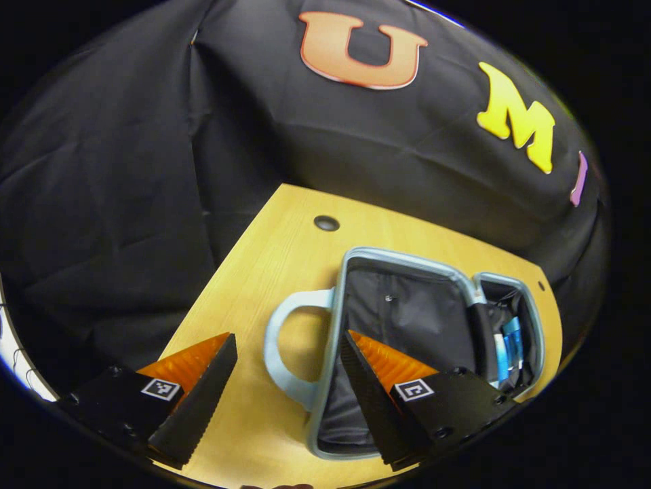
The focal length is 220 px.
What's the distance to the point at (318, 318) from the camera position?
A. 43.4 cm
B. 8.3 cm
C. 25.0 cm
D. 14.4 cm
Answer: C
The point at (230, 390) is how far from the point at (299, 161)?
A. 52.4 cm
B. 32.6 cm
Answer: A
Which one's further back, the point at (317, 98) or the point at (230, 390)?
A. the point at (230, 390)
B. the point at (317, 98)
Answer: B
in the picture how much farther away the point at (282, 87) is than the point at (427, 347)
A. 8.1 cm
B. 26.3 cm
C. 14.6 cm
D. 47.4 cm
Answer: C
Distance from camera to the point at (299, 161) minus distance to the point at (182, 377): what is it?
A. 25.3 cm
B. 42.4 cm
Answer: B
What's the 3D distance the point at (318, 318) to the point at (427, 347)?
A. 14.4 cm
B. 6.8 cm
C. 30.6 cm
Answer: A
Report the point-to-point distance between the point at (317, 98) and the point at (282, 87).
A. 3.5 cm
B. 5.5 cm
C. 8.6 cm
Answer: C
